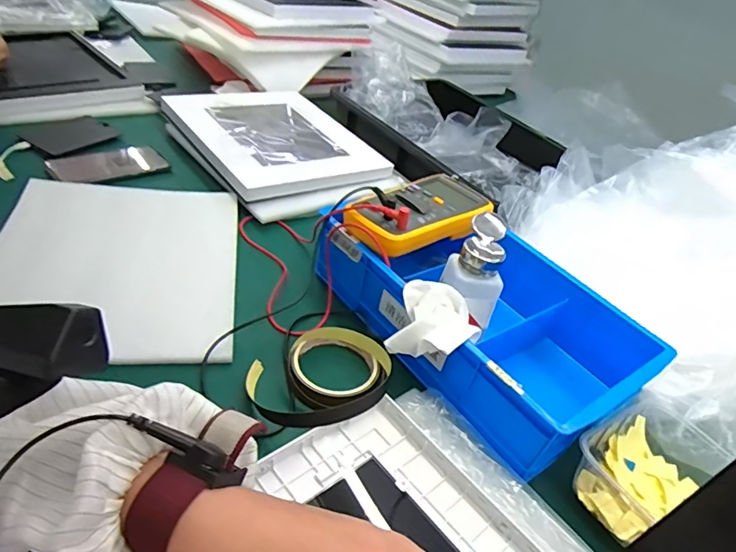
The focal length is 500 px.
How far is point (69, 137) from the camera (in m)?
0.727
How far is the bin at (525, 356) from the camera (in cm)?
54.5
